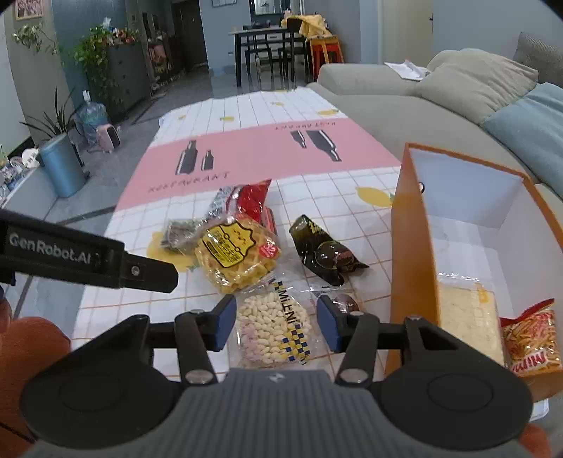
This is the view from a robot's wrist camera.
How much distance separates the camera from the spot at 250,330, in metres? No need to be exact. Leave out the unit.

0.23

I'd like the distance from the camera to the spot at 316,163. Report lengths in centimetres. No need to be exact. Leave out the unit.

48

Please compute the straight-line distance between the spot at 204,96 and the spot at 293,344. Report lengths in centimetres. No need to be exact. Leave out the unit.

315

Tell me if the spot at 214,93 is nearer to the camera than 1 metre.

nope

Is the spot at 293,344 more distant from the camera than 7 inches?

yep

